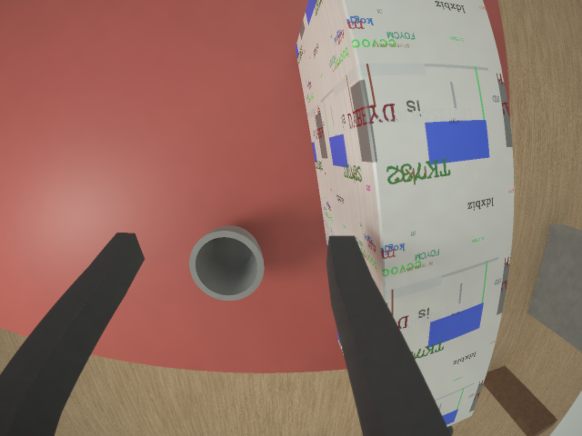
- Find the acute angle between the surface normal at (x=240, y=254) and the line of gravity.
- 0°
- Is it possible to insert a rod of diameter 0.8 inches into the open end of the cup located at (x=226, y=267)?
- Yep
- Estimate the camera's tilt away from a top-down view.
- 13°
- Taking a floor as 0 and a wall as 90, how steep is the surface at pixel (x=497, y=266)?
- 0°
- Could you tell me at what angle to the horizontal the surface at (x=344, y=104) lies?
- 90°
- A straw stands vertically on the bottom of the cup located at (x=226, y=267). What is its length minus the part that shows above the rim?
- 1.4 inches
